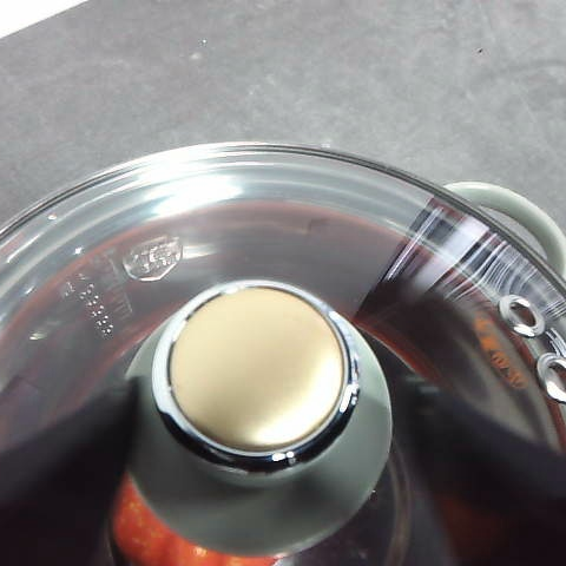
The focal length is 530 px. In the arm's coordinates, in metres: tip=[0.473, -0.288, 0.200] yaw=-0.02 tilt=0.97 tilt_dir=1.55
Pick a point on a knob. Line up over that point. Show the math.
Knob: pixel (255, 369)
Spot straight below the gripper: (272, 391)
Gap right in the picture ≈ -0.003 m
Gap up in the picture ≈ 0.000 m
Picture right, in the arm's axes = (cos(yaw), sin(yaw)) = (cos(-0.02), sin(-0.02)) = (1.000, -0.020)
Picture up, in the arm's axes = (-sin(yaw), cos(yaw)) = (0.020, 1.000)
Move = gap right × picture right + gap up × picture up = -0.003 × (1.000, -0.020) + 0.000 × (0.020, 1.000) = (-0.003, 0.000) m
New position = tip + move = (0.473, -0.288) + (-0.003, 0.000) = (0.470, -0.288) m
Length of the move = √((-0.003)² + 0.000²) = 0.003 m
Lined up already (within 0.02 m)? 0.003 < 0.02, so yes
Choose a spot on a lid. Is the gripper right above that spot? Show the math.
Lid: pixel (242, 225)
Spot straight below the gripper: (272, 391)
Gap right in the picture ≈ -0.012 m
Gap up in the picture ≈ 0.094 m
Picture right, in the arm's axes = (cos(yaw), sin(yaw)) = (cos(-0.02), sin(-0.02)) = (1.000, -0.020)
Picture up, in the arm's axes = (-sin(yaw), cos(yaw)) = (0.020, 1.000)
Move = gap right × picture right + gap up × picture up = -0.012 × (1.000, -0.020) + 0.094 × (0.020, 1.000) = (-0.010, 0.094) m
New position = tip + move = (0.473, -0.288) + (-0.010, 0.094) = (0.463, -0.194) m
Length of the move = √((-0.010)² + 0.094²) = 0.095 m
Lined up (within 0.02 m)? 0.095 ≥ 0.02, so no
